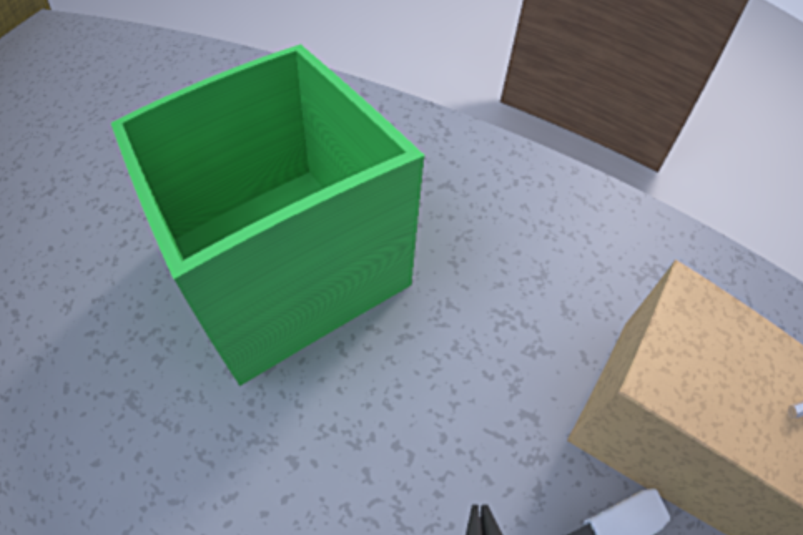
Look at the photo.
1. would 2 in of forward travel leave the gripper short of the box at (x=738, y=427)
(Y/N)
N
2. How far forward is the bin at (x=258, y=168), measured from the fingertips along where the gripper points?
5.7 in
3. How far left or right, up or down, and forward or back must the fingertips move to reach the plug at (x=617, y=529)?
2.4 in right, then 1.5 in down, then 1.4 in forward
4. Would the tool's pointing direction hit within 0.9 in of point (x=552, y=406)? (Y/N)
N
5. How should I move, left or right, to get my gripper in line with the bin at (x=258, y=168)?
Left
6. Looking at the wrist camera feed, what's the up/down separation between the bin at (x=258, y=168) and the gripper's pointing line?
4.1 in up
